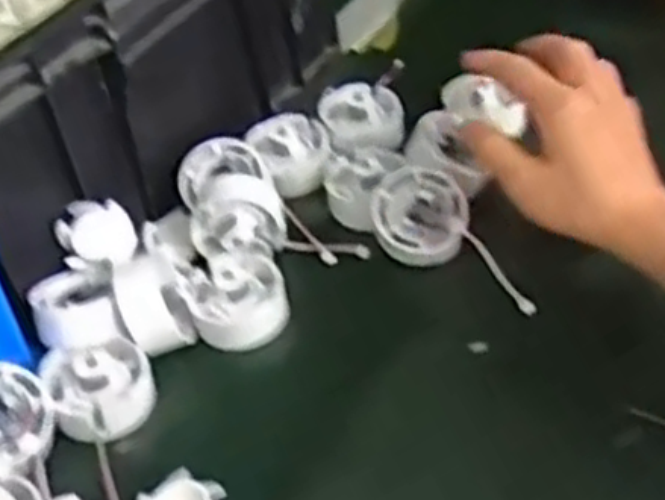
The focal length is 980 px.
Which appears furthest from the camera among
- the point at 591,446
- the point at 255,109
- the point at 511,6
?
the point at 511,6

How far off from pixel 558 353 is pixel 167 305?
21.8 centimetres

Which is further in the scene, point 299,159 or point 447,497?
point 299,159

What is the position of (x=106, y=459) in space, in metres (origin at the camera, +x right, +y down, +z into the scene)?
(-0.115, 0.107, 0.513)

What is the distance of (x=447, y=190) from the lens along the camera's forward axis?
0.58 meters

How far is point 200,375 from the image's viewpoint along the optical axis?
1.836 ft

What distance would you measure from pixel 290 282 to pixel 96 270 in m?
0.11

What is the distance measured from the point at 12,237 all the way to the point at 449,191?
247mm

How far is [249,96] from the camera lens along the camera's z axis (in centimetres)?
68.4

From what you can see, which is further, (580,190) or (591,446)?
(591,446)

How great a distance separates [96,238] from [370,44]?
309 millimetres

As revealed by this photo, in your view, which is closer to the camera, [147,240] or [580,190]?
[580,190]

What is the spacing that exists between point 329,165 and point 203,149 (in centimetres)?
8.2

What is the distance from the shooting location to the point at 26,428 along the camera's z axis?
0.50 meters

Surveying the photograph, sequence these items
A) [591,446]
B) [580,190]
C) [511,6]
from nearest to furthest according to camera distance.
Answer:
[580,190] → [591,446] → [511,6]

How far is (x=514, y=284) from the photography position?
1.812ft

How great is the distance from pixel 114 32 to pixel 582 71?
252 millimetres

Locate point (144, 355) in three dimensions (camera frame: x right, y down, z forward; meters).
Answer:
(-0.101, 0.057, 0.540)

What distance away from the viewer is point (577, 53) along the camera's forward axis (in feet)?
1.68

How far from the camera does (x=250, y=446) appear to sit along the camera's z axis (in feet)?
1.82

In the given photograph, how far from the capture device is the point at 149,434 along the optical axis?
0.53m

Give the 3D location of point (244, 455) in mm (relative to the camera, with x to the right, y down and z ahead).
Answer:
(-48, 114, 553)

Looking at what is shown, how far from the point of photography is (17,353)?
1.755 ft
